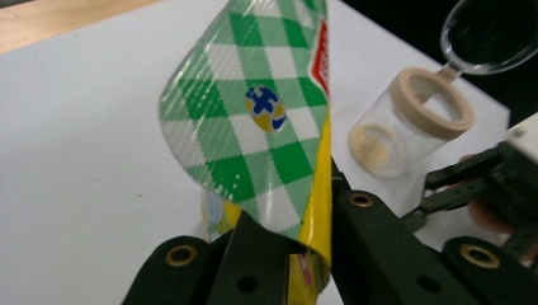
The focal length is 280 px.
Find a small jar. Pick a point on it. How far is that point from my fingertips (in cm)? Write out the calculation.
Where the fingertips would meet: pixel (293, 157), depth ≈ 11.2 cm
Small jar: pixel (419, 116), depth ≈ 23.9 cm
Ahead = object depth − fingertip depth = 23.9 − 11.2 = 12.7 cm
Right of the fingertips ≈ 12.1 cm
Down from the fingertips ≈ -3.4 cm
Distance = √(ahead² + right² + down²) = √(12.7² + 12.1² + (-3.4)²) = 17.9 cm
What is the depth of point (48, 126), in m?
0.229
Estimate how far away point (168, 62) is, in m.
0.308
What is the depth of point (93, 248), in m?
0.192
